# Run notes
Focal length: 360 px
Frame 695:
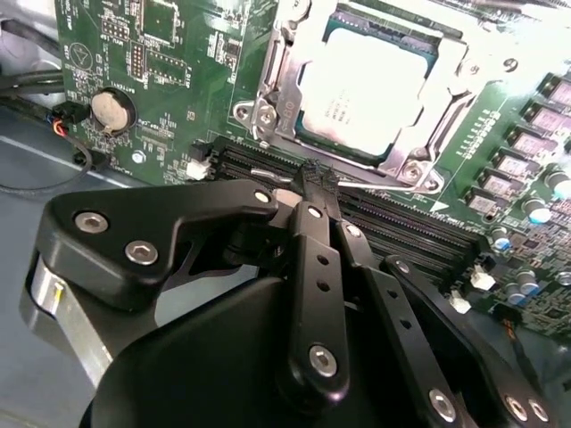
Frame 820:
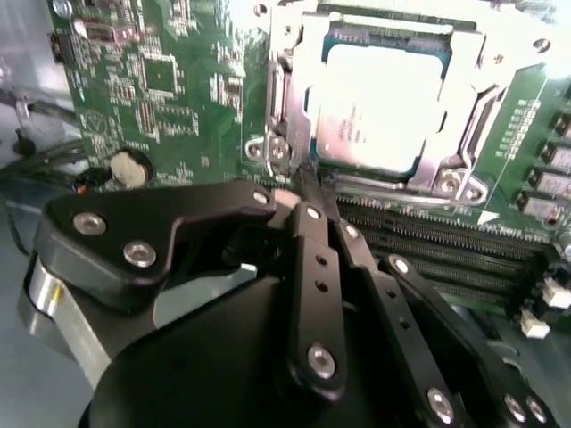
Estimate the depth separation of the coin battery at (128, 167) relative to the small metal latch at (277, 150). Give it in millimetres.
about 27 millimeters
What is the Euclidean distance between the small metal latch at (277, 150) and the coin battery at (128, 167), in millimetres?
about 80 millimeters
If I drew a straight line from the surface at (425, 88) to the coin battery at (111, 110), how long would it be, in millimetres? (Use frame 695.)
about 146 millimeters
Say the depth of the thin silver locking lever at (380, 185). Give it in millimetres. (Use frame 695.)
about 168 millimeters
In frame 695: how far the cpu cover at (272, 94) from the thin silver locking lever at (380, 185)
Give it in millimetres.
about 65 millimeters
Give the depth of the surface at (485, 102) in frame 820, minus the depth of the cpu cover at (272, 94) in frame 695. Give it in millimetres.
-31 millimeters
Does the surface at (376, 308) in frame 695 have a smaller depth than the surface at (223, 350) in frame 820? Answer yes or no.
no
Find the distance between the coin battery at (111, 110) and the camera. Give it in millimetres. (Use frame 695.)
about 176 millimeters
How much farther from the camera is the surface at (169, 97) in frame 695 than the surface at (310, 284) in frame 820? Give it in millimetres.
91 millimeters
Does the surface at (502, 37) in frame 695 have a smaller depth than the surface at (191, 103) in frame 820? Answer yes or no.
yes
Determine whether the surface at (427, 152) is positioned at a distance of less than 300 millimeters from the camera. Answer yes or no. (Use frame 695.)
yes
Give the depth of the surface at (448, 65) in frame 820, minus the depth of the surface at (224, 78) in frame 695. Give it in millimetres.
-43 millimeters
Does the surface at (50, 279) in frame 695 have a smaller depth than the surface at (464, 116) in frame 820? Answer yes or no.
yes
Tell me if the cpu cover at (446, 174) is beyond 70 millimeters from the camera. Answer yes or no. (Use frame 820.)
yes
